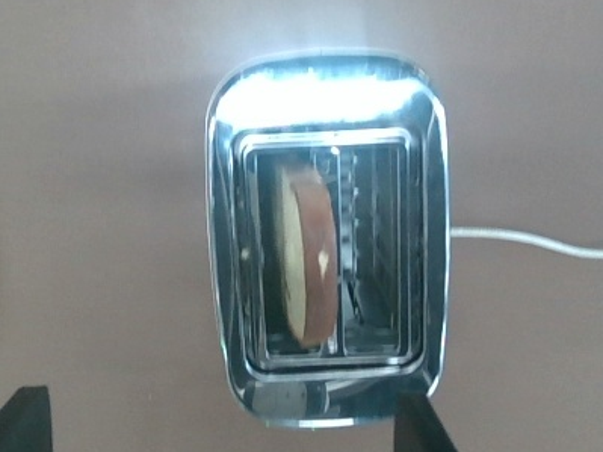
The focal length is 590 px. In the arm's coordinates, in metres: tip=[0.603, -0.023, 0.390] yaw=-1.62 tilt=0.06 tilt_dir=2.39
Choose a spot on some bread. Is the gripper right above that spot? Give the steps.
Bread: pixel (306, 235)
Spot straight below the gripper: (260, 230)
Offset right in the image ≈ 0.028 m
Offset up in the image ≈ 0.009 m
Image right, in the arm's axes = (cos(yaw), sin(yaw)) = (cos(-1.62), sin(-1.62)) = (-0.049, -0.999)
Image up, in the arm's axes = (-sin(yaw), cos(yaw)) = (0.999, -0.049)
Move = offset right · image right + offset up · image up = 0.028 · (-0.049, -0.999) + 0.009 · (0.999, -0.049) = (0.008, -0.028) m
Goal = tip + move = (0.603, -0.023) + (0.008, -0.028) = (0.611, -0.051) m
Distance to move = √(0.008² + (-0.028)²) = 0.029 m
Lined up (within 0.02 m)? 0.029 ≥ 0.02, so no
